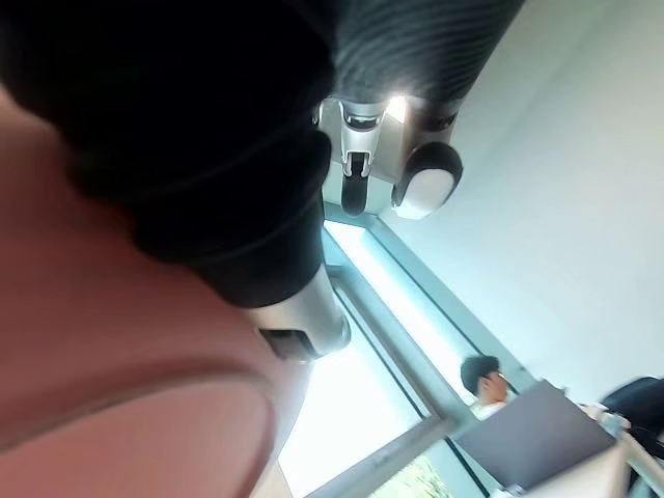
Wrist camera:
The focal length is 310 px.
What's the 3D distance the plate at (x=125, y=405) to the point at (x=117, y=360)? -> Roughly 0.4 inches
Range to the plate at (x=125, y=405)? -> Roughly 3.0 inches
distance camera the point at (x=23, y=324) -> Roughly 2.7 inches
